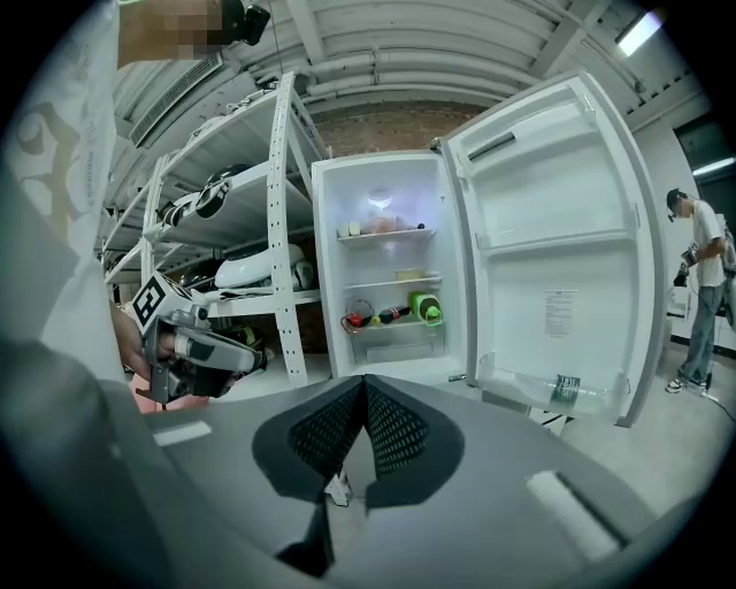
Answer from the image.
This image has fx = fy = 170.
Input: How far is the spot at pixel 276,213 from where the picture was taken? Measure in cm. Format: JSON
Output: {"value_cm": 43.0}
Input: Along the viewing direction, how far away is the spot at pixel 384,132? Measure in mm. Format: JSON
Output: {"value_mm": 1044}
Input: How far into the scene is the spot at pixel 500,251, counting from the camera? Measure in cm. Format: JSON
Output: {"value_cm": 35.7}
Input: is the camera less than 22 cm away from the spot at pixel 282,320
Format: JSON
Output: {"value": false}
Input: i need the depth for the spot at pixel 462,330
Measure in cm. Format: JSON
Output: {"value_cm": 53.1}
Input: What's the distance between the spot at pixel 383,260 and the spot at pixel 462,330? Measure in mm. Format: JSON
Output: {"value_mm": 560}
